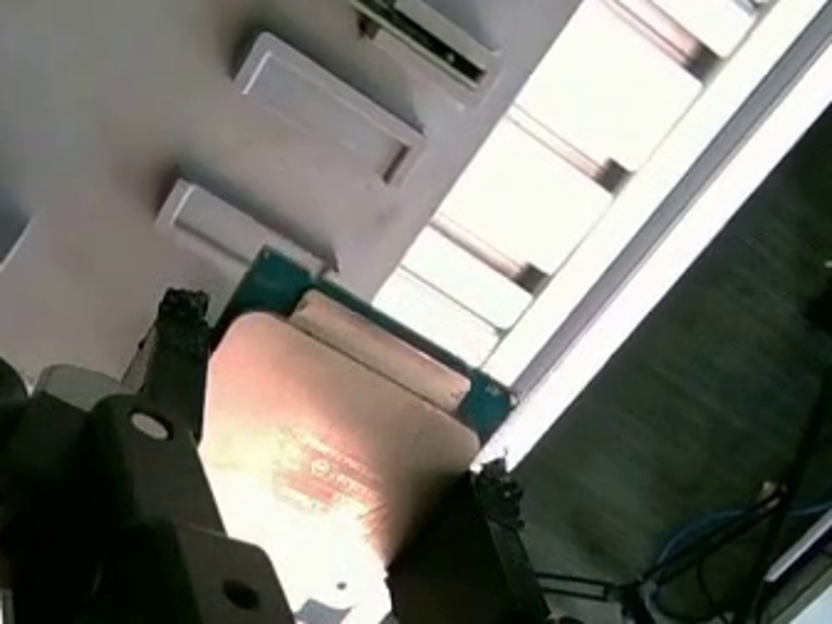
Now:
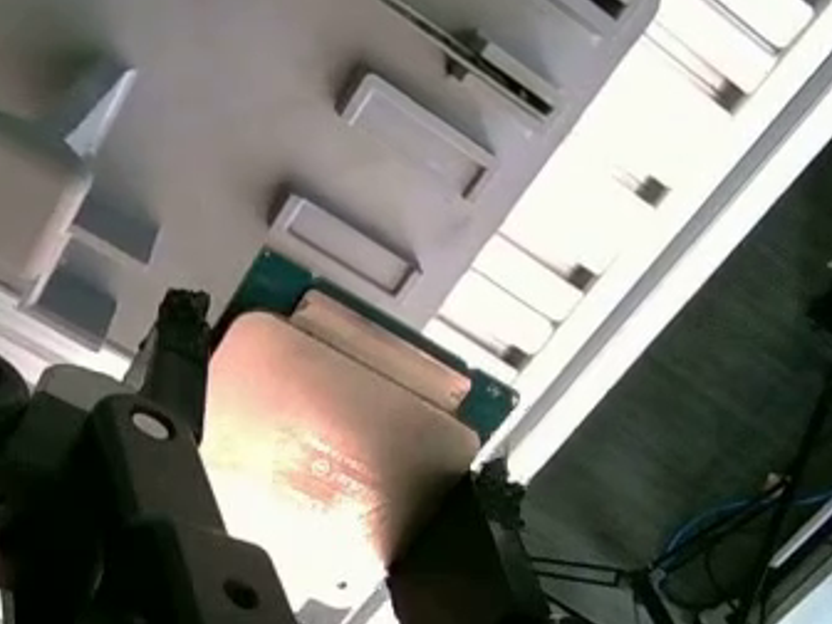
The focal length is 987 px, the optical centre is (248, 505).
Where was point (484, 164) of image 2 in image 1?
[407, 143]
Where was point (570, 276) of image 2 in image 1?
[518, 275]
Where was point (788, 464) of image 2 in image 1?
[784, 472]
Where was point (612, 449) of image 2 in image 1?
[600, 457]
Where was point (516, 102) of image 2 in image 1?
[442, 68]
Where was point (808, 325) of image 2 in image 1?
[804, 326]
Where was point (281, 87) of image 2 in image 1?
[164, 52]
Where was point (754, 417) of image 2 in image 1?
[747, 423]
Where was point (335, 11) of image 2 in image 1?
out of view
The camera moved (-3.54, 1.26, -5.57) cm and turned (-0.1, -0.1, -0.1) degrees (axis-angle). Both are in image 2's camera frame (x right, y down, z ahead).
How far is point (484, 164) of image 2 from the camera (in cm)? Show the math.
Same point in image 1: (407, 143)
Lens distortion: small
Without the rotation = (407, 143) rotated by (0.1, 0.1, 0.1) degrees = (410, 141)
Disparity in x = 410 − 484 = -74 px
Pixels from centre = 410 − 248 = 162 px
Depth = (focal length × move right − pixels from centre × move ahead) / disparity = (987 × (-3.54) − 162 × (-5.57)) / (-74) = (-3493.98 − (-902.34)) / (-74) = -2591.64 / (-74) = 35.0 cm
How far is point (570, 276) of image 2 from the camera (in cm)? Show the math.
Same point in image 1: (518, 275)
Lens distortion: small
Without the rotation = (518, 275) rotated by (0.1, 0.1, 0.1) degrees = (520, 274)
Disparity in x = 520 − 570 = -50 px
Pixels from centre = 520 − 248 = 272 px
Depth = (focal length × move right − pixels from centre × move ahead) / disparity = (987 × (-3.54) − 272 × (-5.57)) / (-50) = (-3493.98 − (-1515.04)) / (-50) = -1978.94 / (-50) = 39.6 cm
